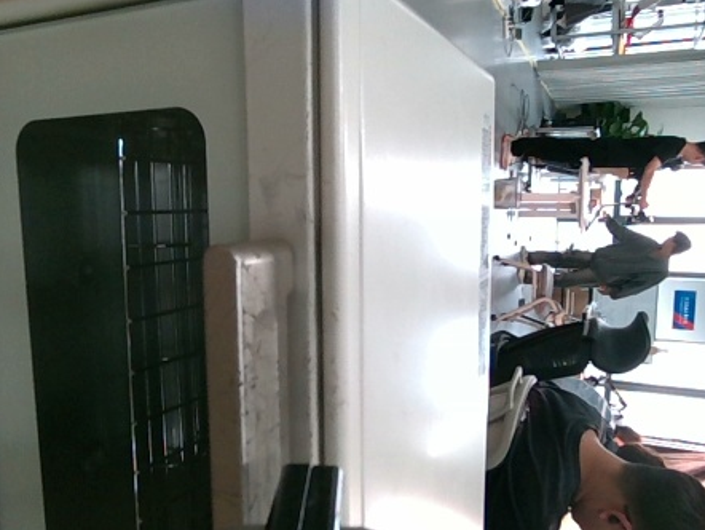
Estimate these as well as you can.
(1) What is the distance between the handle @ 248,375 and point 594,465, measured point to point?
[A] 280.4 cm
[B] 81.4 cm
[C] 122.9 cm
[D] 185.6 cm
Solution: C
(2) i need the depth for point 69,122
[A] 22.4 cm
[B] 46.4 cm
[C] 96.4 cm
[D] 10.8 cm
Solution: A
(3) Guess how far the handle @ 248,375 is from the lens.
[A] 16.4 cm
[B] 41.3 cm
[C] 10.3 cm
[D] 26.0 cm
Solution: A
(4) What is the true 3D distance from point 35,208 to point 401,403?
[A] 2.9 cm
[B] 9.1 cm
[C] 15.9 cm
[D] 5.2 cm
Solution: C
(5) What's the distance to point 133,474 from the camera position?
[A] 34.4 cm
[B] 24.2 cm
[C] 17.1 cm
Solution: B
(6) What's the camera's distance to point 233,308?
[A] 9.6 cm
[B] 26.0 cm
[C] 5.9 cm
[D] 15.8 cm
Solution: D
